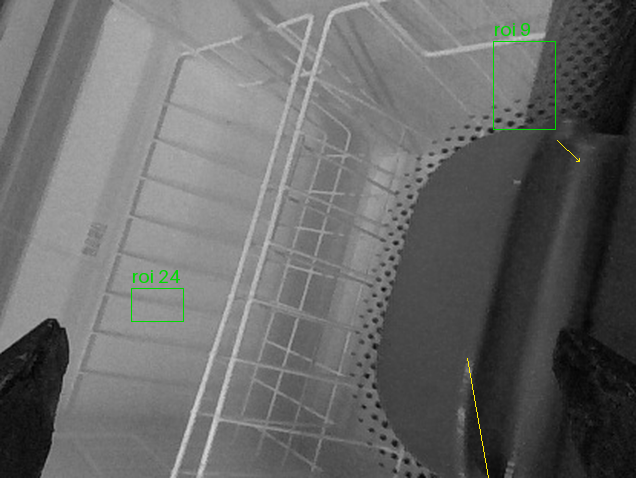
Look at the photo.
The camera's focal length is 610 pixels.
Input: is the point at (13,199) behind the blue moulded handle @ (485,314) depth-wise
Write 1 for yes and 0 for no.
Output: 1
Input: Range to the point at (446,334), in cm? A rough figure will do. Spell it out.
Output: twelve centimetres
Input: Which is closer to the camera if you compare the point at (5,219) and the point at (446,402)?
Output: the point at (446,402)
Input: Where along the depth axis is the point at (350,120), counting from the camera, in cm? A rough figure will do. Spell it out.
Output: fifty-nine centimetres
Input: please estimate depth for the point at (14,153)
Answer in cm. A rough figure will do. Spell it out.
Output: twenty-seven centimetres
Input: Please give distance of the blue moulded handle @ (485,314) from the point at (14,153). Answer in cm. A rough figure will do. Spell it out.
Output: twenty-three centimetres
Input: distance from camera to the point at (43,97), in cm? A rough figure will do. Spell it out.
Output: twenty-eight centimetres
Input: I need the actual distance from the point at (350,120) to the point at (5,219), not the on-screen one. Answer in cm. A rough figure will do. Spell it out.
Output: thirty-eight centimetres
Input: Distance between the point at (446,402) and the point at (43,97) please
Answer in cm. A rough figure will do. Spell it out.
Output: twenty-four centimetres
